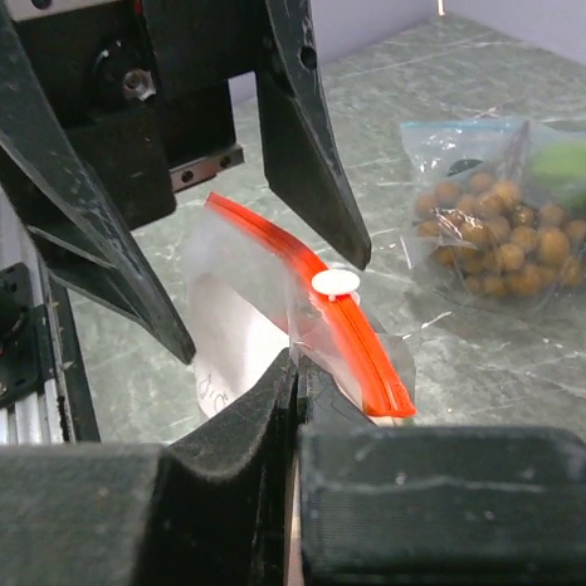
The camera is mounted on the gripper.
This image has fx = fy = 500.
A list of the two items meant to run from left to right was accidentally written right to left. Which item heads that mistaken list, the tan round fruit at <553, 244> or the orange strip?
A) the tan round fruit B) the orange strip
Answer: A
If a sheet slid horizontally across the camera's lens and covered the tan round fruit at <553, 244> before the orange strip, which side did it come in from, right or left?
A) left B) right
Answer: B
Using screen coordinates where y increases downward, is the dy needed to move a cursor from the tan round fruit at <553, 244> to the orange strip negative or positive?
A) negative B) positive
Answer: B
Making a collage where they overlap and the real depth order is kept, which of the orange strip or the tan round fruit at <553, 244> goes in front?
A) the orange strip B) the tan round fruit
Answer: A
